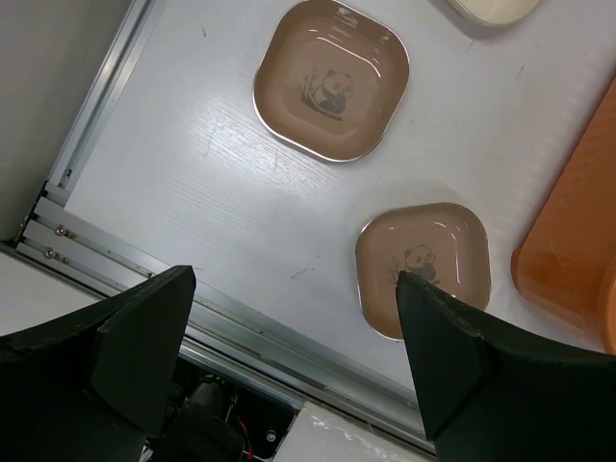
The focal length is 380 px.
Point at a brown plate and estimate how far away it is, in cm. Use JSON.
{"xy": [332, 77], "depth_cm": 40.5}
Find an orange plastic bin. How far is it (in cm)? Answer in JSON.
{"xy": [563, 267], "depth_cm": 34.2}
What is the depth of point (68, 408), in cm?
7.4
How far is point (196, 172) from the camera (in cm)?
41.3
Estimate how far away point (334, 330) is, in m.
0.44
